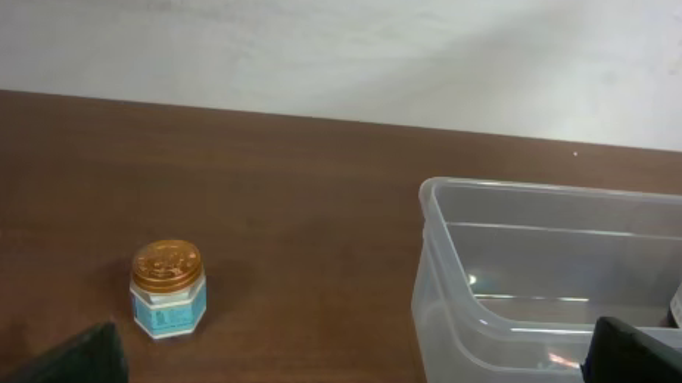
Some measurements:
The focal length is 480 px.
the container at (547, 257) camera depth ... 14 inches.
